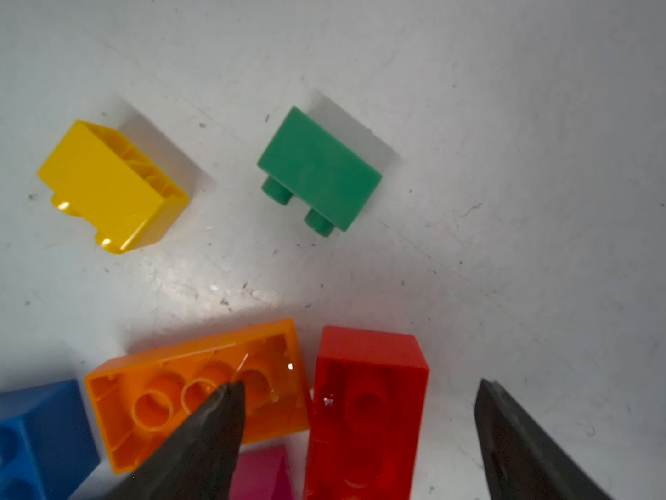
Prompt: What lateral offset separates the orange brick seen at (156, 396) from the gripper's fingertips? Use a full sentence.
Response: Compared with the fingertips, the orange brick seen at (156, 396) sits off to the side by 6.7 centimeters left.

